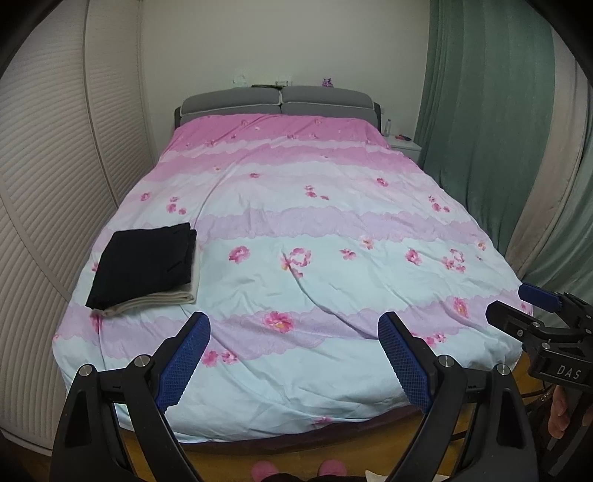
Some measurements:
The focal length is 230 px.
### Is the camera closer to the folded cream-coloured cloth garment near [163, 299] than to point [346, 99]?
yes

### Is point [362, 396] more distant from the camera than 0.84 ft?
yes

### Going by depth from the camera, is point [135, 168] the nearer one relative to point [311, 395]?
no

